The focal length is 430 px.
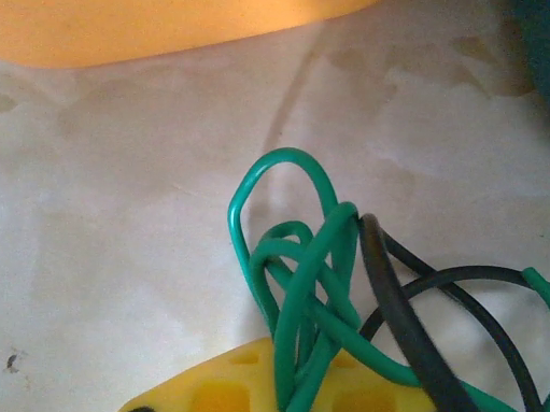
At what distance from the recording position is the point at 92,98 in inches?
4.50

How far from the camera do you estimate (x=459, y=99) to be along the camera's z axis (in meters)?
0.116

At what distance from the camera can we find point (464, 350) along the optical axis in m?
0.097

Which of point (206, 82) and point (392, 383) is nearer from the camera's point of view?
point (392, 383)

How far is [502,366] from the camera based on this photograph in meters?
0.096

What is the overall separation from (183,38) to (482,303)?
0.098 meters

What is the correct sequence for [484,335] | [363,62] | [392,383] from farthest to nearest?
[363,62]
[484,335]
[392,383]

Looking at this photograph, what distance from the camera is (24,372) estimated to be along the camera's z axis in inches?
3.75

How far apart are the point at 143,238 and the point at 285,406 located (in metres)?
0.057

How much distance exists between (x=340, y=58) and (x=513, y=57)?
0.051 m

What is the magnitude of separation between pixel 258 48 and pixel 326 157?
0.037 m

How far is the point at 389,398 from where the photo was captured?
0.069 meters

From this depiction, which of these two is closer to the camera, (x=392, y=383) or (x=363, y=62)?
(x=392, y=383)

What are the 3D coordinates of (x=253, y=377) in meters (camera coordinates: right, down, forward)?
(-0.004, 0.030, 0.075)

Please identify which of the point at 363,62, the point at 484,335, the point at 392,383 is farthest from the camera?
the point at 363,62

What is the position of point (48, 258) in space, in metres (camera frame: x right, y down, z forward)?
(-0.054, 0.013, 0.102)

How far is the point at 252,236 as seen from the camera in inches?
4.11

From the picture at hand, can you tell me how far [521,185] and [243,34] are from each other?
0.273ft

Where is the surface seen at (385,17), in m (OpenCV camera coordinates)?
(0.032, -0.055, 0.123)

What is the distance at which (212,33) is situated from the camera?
10.7 centimetres

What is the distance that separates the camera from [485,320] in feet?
0.317

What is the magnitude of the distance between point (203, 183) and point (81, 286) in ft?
0.124
